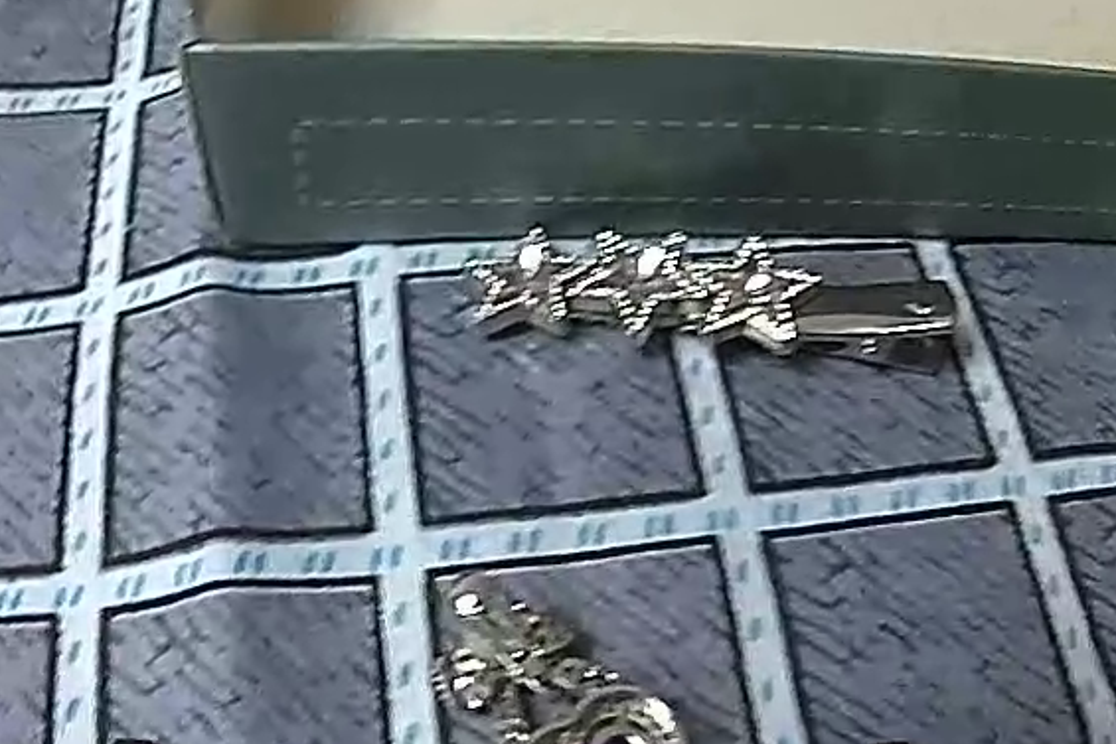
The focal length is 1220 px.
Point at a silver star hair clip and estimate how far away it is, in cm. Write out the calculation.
Location: (646, 285)
Edges: (468, 275), (954, 312)
Size in pixels = √((954 - 468)² + (312 - 275)²) = 487 px
Real size ≈ 6.3 cm
Depth = focal length × real size / size in pixels = 1220 × 6.3 / 487 = 15.8 cm
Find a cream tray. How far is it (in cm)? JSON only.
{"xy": [1041, 0], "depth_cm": 19.6}
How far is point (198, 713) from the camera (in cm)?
12.7
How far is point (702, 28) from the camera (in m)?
0.185
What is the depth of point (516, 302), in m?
0.154
